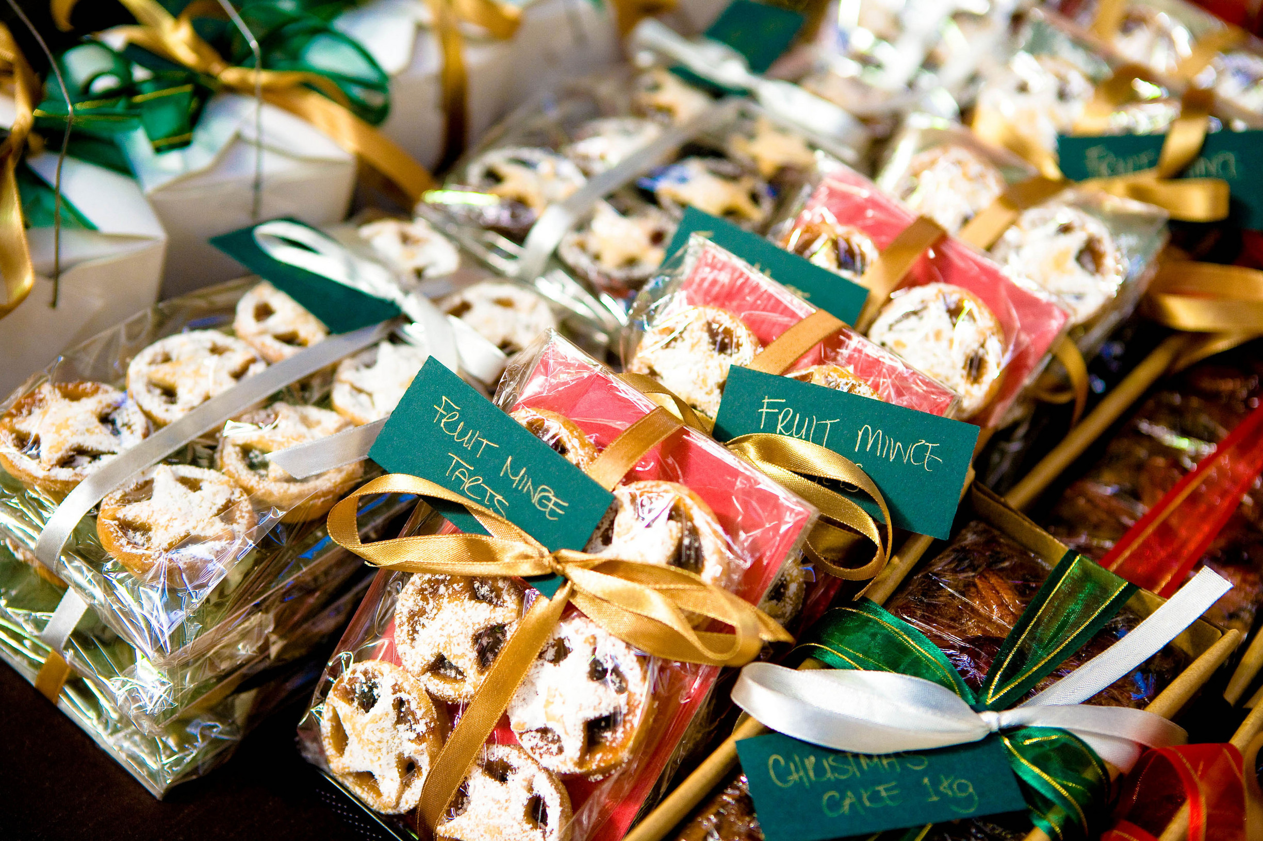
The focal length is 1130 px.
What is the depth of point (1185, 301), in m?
0.669
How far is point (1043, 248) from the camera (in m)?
0.625
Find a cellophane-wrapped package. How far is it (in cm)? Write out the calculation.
Pixel: (584, 668)
Opposite edges: (390, 823), (716, 444)
Span in the image = sqrt((716 - 390)**2 + (823 - 444)**2) = 500 px
Real span ~ 20.7 cm
Distance from the camera = focal length * real span / span in the image = 1130 * 20.7 / 500 = 46.8 cm
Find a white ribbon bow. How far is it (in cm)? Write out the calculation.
Pixel: (952, 720)
Opposite edges: (748, 712), (1229, 587)
Span in the image = sqrt((1229 - 748)**2 + (712 - 587)**2) = 497 px
Real span ~ 20.1 cm
Distance from the camera = focal length * real span / span in the image = 1130 * 20.1 / 497 = 45.7 cm
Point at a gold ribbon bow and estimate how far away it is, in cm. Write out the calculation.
Pixel: (586, 584)
Opposite edges: (332, 538), (791, 640)
Span in the image = sqrt((791 - 332)**2 + (640 - 538)**2) = 470 px
Real span ~ 18.7 cm
Distance from the camera = focal length * real span / span in the image = 1130 * 18.7 / 470 = 45.0 cm
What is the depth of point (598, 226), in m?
0.680
